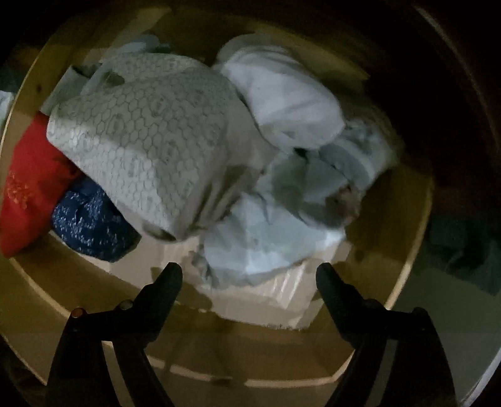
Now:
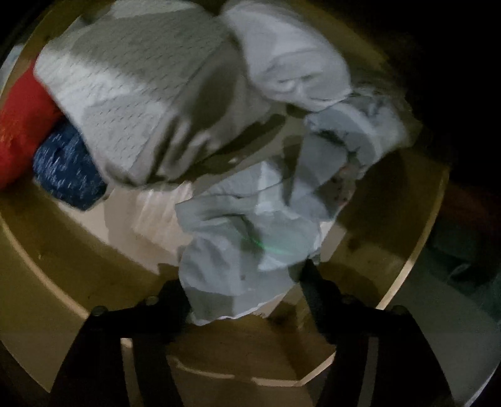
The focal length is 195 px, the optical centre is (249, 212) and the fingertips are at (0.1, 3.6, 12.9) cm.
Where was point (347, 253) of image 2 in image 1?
[355, 264]
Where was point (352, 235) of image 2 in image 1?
[357, 248]
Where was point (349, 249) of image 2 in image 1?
[356, 261]
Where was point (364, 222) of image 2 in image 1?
[366, 236]
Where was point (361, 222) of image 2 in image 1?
[364, 236]
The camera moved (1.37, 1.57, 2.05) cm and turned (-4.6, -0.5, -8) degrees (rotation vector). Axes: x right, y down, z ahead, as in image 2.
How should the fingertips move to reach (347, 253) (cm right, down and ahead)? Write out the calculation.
Match in image 1: (355, 264)
Lens distortion: too large to triangulate
Estimated depth ≈ 13.8 cm
Right of the camera ≈ 7.8 cm
Down from the camera ≈ 3.3 cm
Offset = (right, down, depth) - fingertips = (7.8, 3.3, 13.8) - (0.1, 3.6, 12.9) = (7.7, -0.3, 0.9) cm
Would the fingertips close on that exact spot? no
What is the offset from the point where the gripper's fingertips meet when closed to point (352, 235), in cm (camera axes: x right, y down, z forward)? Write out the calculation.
Match in image 1: (357, 248)
Lens distortion: too large to triangulate
Estimated depth ≈ 14.2 cm
Right of the camera ≈ 8.4 cm
Down from the camera ≈ 1.9 cm
Offset = (right, down, depth) - fingertips = (8.4, 1.9, 14.2) - (0.1, 3.6, 12.9) = (8.3, -1.7, 1.3) cm
Would the fingertips close on that exact spot? no
